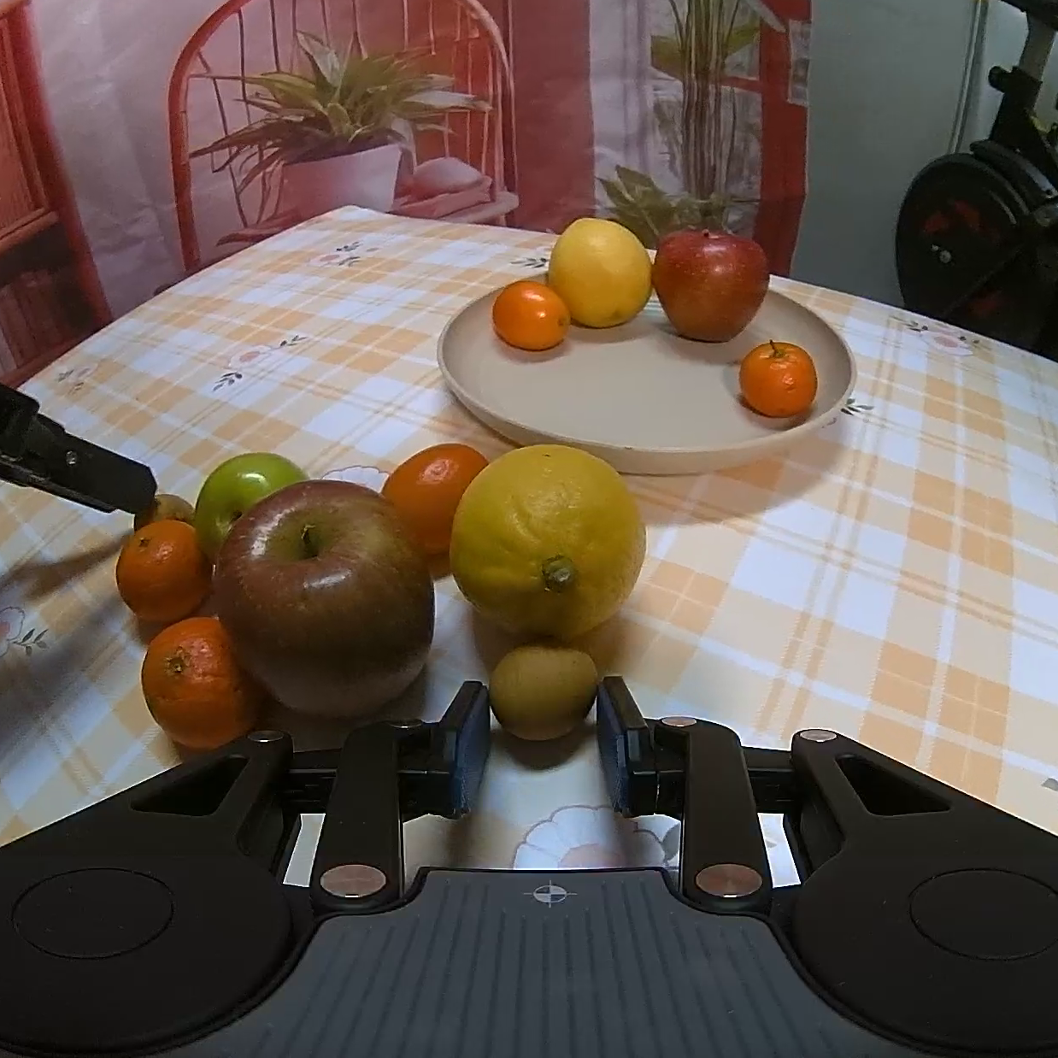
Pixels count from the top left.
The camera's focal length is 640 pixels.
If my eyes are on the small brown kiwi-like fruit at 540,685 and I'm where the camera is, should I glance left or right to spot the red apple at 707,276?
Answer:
Right.
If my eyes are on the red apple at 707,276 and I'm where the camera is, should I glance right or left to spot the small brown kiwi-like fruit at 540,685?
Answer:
Left.
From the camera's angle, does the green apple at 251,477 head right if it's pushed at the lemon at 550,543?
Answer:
Yes.
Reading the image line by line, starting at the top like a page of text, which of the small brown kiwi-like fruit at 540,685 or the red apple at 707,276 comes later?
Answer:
The small brown kiwi-like fruit.
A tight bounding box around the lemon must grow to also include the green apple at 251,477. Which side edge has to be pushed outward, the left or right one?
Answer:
Left.
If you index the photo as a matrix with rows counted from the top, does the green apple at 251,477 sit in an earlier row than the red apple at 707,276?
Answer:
No.
